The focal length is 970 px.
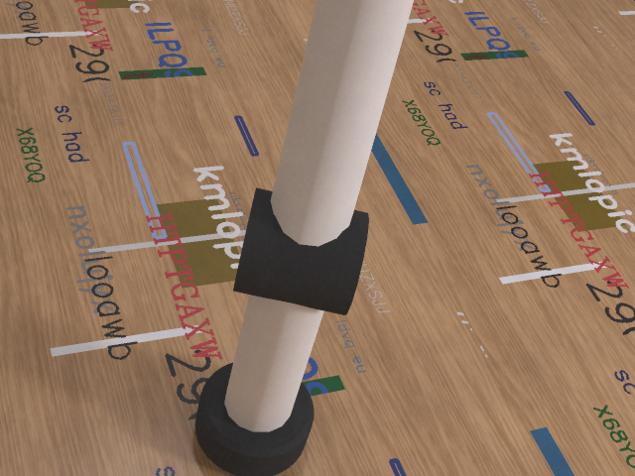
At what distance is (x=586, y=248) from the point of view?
89.5 centimetres

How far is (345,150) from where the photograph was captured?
49.4 cm

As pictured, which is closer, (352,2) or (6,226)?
(352,2)

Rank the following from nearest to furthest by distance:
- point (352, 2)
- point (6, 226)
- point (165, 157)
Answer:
point (352, 2) < point (6, 226) < point (165, 157)

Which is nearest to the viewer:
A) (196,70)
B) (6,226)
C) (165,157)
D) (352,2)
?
(352,2)

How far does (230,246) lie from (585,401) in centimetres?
31.3

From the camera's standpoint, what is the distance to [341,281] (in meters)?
0.526

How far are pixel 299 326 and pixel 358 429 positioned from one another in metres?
0.169

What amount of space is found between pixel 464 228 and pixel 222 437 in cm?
34.2

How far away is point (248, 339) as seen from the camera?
0.590 metres

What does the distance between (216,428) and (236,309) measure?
138 mm

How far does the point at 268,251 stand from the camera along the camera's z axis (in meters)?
0.523

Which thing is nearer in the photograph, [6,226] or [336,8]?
[336,8]

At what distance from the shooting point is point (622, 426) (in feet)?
2.483

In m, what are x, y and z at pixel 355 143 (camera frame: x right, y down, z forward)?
(0.020, -0.049, 0.494)

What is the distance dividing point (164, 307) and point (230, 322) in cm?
5.3

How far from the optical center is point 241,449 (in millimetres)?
636

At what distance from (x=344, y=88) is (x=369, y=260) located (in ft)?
1.199

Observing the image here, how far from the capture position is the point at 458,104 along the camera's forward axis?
101.2cm

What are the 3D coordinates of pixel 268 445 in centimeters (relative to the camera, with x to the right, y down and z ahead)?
(-3.3, 13.8, 63.9)

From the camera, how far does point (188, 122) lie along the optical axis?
0.904 meters

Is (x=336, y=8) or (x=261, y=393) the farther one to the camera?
(x=261, y=393)

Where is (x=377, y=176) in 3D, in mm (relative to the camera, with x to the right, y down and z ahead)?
(56, -58, 906)
